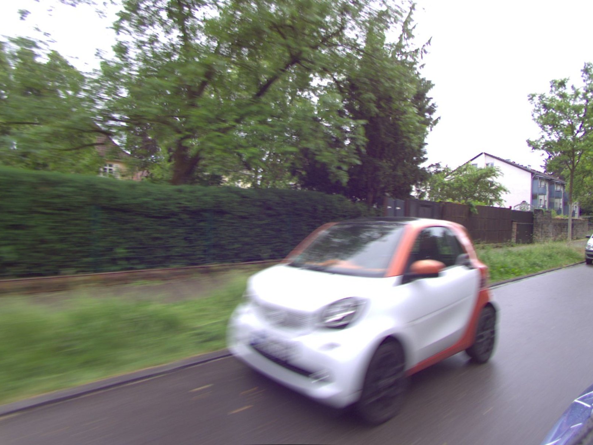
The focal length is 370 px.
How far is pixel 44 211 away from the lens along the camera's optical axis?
6696 millimetres

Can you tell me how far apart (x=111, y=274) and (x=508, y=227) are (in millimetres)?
20145

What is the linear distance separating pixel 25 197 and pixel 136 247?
7.19 feet

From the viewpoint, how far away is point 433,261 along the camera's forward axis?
4072 mm

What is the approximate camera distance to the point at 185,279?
816cm

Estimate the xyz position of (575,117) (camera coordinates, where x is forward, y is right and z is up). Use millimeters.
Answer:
(18712, 14027, 5094)

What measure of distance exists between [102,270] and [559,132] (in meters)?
19.7

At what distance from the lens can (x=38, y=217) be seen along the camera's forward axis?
6.60 metres

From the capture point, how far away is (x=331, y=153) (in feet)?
34.6

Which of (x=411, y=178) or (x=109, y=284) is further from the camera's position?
(x=411, y=178)

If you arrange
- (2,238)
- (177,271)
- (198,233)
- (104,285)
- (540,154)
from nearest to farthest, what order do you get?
(2,238)
(104,285)
(177,271)
(198,233)
(540,154)

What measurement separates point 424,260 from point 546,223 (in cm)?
2547

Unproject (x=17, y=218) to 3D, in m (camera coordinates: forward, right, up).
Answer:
(6.42, -4.94, 0.07)

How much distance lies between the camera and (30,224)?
6.55m

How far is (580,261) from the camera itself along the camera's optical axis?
46.4 feet

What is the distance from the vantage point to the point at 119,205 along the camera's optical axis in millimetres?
7536

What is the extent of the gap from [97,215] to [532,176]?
6133 centimetres

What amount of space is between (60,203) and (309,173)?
34.6 feet

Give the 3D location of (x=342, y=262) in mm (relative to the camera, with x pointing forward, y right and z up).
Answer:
(4674, 582, -484)

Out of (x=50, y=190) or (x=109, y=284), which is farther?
(x=109, y=284)

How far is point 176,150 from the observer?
11.7 meters

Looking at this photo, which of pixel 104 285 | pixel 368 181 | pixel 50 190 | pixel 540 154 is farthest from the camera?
pixel 540 154

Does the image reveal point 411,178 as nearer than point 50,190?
No
